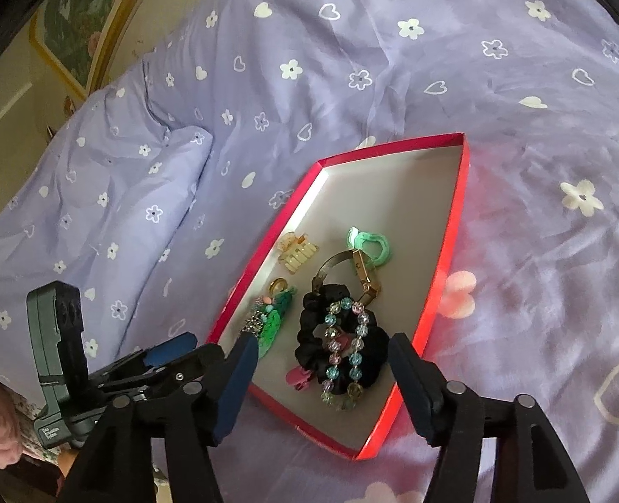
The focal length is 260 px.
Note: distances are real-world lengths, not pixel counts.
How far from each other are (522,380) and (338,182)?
30.0 cm

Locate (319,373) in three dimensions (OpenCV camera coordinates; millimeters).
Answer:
(6, 81, 160)

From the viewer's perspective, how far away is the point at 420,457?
3.98 inches

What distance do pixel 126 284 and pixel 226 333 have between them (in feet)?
1.30

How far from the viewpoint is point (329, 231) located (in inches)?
11.19

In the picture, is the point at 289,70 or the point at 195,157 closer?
the point at 289,70

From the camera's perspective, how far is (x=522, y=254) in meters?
0.14

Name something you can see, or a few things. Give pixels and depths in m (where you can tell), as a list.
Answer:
- black scrunchie (311, 329): 0.190 m
- beaded bracelet (342, 346)

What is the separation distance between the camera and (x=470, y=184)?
0.656 feet

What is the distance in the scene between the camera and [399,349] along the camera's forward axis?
0.309 feet

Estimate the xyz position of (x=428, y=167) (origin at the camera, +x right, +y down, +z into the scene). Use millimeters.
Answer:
(124, -91, 245)

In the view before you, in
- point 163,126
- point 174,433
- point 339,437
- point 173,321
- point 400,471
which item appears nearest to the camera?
point 174,433

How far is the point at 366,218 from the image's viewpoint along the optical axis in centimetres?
26.0

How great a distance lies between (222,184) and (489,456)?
2.027 ft

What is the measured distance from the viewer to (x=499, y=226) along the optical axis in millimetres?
160

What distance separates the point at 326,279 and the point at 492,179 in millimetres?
184

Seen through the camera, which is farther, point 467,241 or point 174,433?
point 467,241

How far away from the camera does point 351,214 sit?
0.914ft
